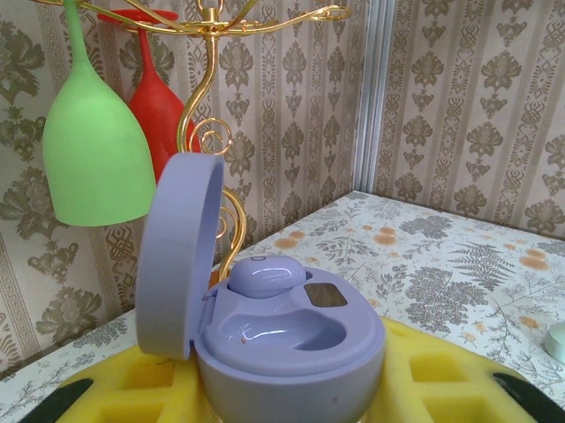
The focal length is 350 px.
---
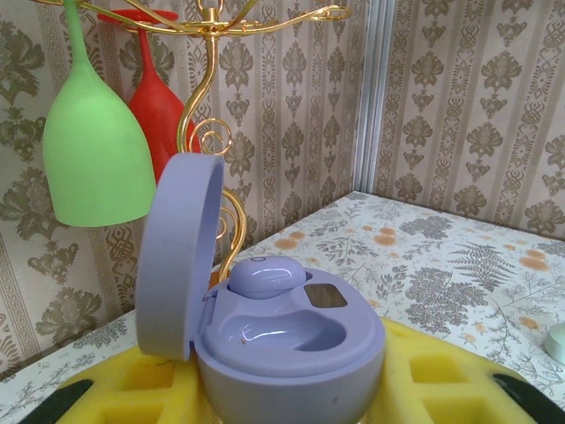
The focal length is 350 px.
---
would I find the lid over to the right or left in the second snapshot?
Left
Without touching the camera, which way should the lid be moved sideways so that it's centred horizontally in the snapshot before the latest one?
Right
